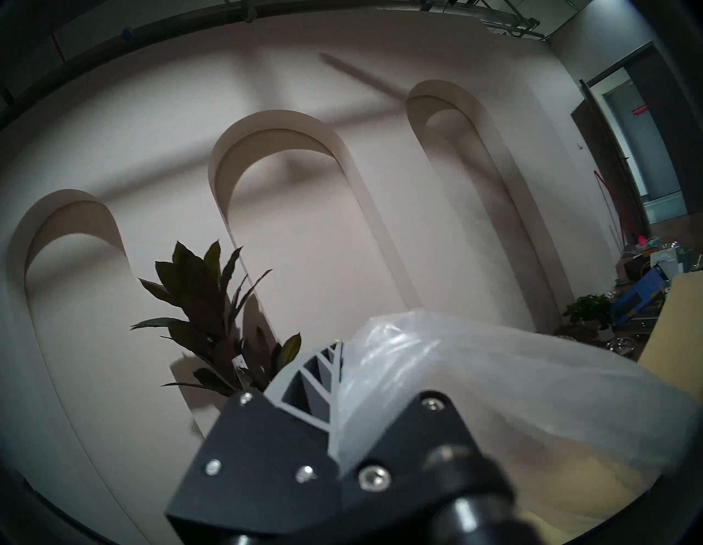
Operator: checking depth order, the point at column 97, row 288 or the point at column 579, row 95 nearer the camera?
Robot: The point at column 97, row 288.
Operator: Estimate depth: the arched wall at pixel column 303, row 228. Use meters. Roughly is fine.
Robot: 1.6 meters.
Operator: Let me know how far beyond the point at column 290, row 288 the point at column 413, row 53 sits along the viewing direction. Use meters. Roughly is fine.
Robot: 0.3 meters.
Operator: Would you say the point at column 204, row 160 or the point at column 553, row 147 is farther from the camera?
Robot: The point at column 553, row 147.
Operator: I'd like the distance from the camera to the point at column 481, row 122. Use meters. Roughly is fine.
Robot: 2.0 meters.
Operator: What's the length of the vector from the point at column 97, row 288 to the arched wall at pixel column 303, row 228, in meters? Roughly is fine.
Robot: 1.2 meters.
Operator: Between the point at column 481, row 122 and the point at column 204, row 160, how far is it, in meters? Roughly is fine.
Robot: 2.1 meters.
